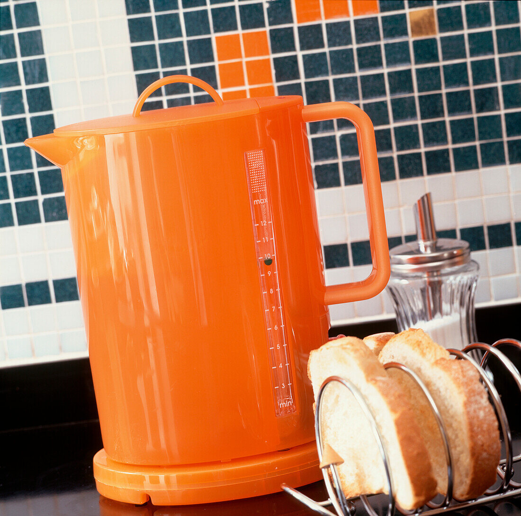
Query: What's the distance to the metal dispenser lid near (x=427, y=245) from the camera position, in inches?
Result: around 28.1 inches
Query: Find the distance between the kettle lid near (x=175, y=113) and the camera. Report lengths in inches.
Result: around 22.6 inches
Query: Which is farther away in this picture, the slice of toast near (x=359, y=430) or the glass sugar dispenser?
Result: the glass sugar dispenser
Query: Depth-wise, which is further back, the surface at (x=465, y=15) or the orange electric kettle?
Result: the surface at (x=465, y=15)
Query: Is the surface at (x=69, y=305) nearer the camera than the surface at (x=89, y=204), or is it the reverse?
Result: the surface at (x=89, y=204)
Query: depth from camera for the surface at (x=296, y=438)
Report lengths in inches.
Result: around 22.9 inches
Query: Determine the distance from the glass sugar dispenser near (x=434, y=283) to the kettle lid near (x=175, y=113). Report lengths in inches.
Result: around 10.4 inches
